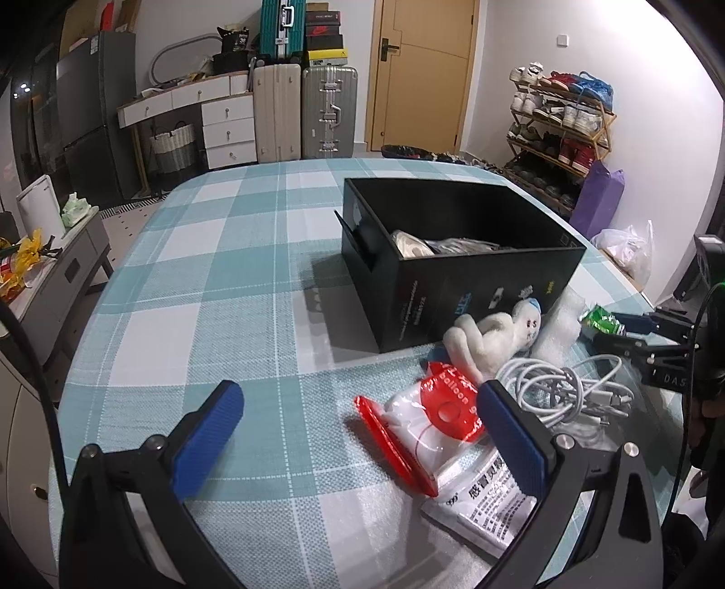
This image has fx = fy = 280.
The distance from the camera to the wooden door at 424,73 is 67in.
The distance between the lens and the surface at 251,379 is 6in.
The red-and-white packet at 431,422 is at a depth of 5in.
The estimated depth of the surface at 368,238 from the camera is 7in.
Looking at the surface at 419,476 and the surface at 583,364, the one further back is the surface at 583,364.
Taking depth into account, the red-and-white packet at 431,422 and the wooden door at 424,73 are 101in apart.
